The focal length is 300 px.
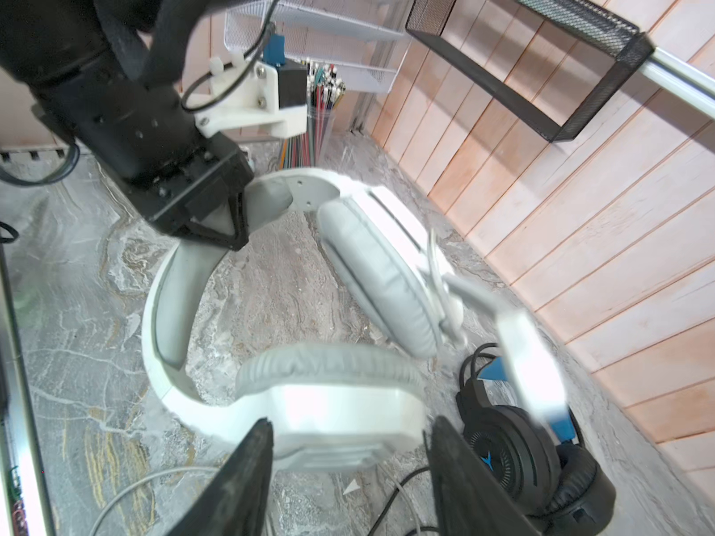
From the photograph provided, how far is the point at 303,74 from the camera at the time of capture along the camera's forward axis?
8.56 inches

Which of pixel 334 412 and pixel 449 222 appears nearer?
pixel 334 412

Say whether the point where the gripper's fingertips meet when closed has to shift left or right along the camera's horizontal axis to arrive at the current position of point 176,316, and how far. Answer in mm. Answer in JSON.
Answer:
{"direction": "left", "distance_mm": 118}

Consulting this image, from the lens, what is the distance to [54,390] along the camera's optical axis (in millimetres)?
279

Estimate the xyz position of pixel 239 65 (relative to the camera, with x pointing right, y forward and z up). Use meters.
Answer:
(-0.076, 0.189, 0.122)

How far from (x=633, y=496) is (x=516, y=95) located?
1.971 feet

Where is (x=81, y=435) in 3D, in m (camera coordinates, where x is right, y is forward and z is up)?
(-0.252, 0.269, -0.144)

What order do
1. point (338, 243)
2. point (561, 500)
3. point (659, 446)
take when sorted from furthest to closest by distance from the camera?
point (659, 446) → point (561, 500) → point (338, 243)

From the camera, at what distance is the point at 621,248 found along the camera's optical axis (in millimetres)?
525

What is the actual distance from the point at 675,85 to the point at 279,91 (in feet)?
1.728

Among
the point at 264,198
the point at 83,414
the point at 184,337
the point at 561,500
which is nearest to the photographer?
the point at 184,337

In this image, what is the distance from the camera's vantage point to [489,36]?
0.579 m

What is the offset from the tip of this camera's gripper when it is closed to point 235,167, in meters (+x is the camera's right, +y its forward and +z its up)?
(-0.069, 0.081, 0.105)

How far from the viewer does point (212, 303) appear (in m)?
0.384

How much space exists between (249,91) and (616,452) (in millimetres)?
679

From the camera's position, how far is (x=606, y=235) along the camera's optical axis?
1.757 ft

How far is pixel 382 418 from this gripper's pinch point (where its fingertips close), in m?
0.043

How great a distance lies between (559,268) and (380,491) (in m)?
0.510

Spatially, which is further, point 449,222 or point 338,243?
point 449,222

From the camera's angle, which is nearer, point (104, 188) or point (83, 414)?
point (83, 414)

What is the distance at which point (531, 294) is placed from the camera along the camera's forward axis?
25.58 inches

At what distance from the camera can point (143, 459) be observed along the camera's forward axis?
0.905 feet

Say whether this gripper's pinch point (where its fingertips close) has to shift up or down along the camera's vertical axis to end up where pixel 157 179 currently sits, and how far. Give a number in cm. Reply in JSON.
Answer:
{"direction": "up", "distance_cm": 9.7}

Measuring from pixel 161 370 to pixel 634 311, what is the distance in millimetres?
697

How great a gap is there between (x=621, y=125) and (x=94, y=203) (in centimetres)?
79.8

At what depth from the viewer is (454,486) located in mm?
79

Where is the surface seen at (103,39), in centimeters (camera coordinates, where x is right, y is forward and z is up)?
(-11.0, 12.6, 9.4)
